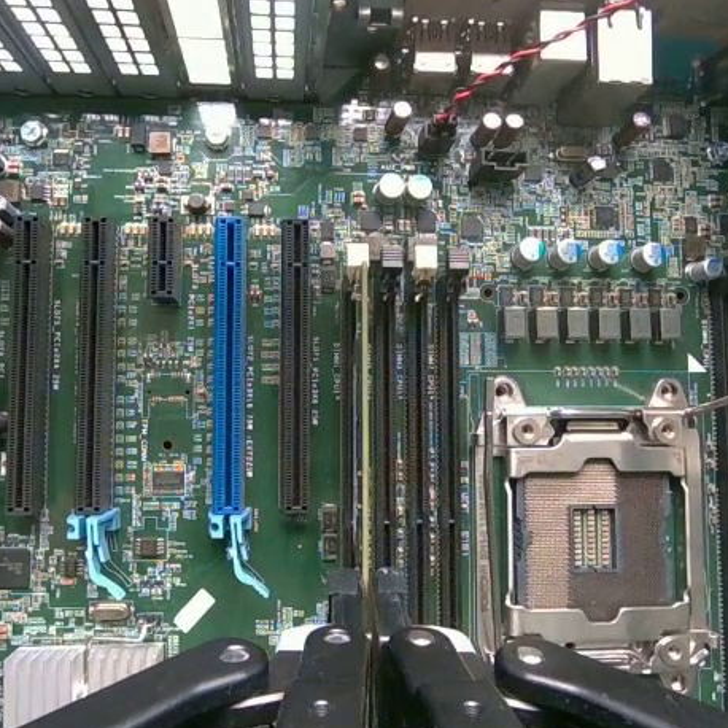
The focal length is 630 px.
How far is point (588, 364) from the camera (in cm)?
20.7
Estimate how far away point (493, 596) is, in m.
0.197
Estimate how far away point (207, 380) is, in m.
0.199
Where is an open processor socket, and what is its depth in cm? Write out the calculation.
Pixel: (593, 531)
Opposite edges: (500, 537), (702, 530)
Span in pixels = sqrt((702 - 500)^2 + (537 - 530)^2) = 202 px
Actual span ≈ 6.7 cm
Depth = focal length * actual span / span in pixels = 630 * 6.7 / 202 = 20.9 cm
